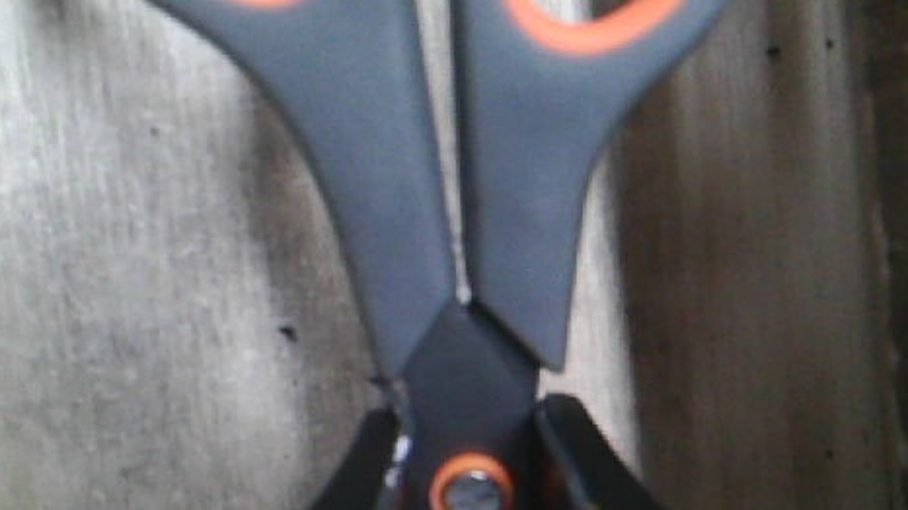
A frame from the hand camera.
The photo places the scissors at a depth of 11 cm.
